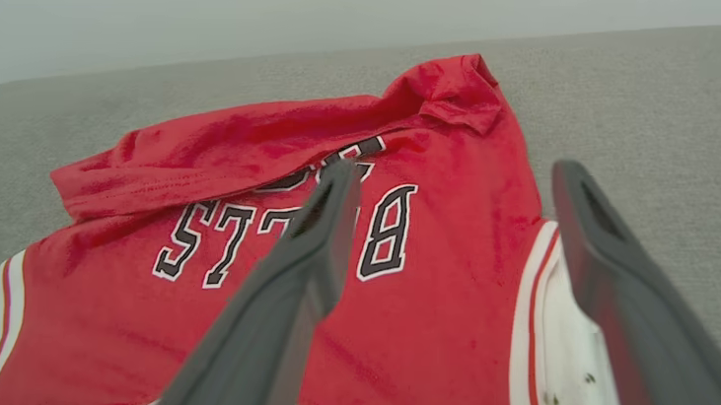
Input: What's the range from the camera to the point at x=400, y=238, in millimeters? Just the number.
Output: 286
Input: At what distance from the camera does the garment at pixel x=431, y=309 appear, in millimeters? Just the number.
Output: 251
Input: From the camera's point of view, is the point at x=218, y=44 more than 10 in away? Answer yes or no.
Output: yes
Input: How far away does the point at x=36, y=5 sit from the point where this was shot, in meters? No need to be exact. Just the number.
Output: 0.76
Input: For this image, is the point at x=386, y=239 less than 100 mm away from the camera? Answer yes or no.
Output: no
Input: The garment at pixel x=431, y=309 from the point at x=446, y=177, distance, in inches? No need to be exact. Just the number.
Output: 4
